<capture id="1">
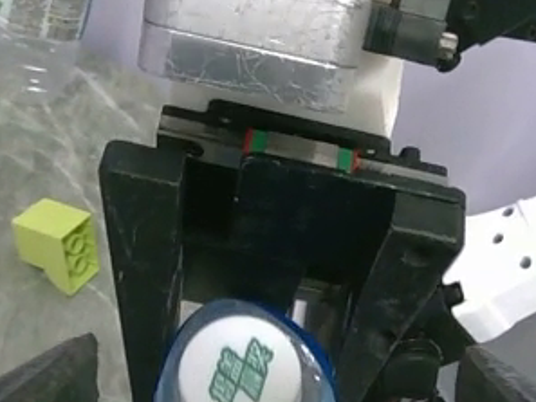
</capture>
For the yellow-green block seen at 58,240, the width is 6.3 centimeters.
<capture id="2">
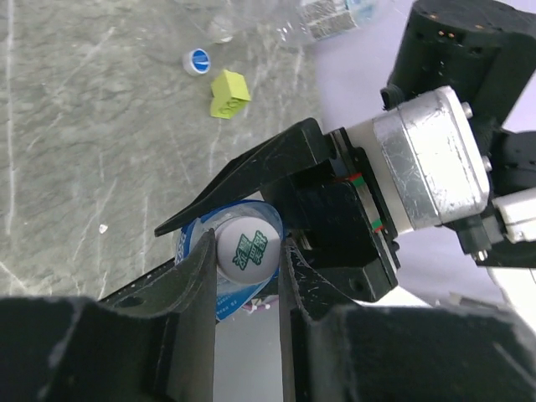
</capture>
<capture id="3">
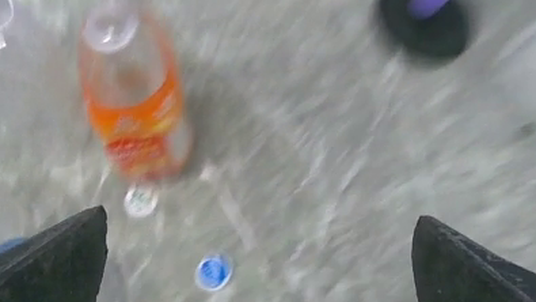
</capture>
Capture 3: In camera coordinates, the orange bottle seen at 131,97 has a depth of 36.3 centimeters.
